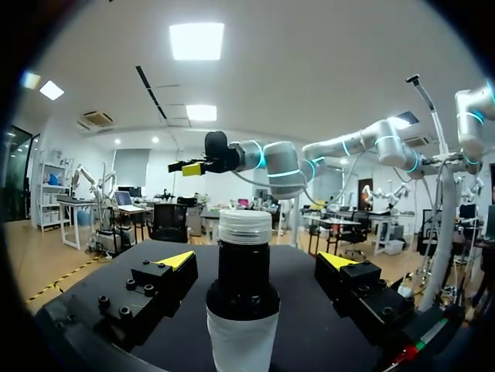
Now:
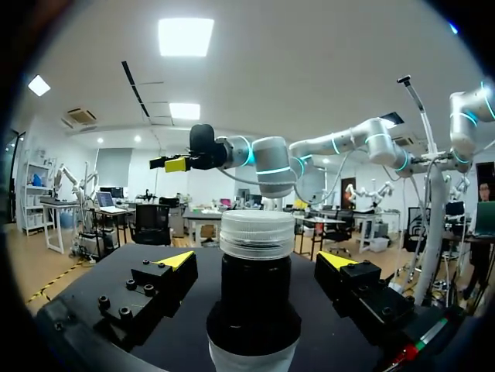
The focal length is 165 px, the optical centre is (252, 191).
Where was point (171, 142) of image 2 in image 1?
[188, 143]
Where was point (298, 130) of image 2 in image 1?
[315, 131]
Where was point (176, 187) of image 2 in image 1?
[195, 187]
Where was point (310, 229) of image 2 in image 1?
[326, 230]
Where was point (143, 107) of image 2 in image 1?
[160, 109]
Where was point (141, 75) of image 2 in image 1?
[156, 79]
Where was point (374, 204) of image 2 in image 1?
[390, 206]
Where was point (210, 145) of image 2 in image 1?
[223, 150]
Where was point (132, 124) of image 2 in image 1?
[149, 126]
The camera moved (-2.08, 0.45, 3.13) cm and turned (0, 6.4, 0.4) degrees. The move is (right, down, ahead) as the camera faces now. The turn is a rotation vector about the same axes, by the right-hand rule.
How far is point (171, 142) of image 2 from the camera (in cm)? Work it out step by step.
Same point in image 1: (188, 143)
Lens distortion: too large to triangulate
Estimated depth: about 342.8 cm
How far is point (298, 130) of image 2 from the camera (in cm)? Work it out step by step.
Same point in image 1: (315, 131)
Lens distortion: too large to triangulate
Estimated depth: about 305.7 cm
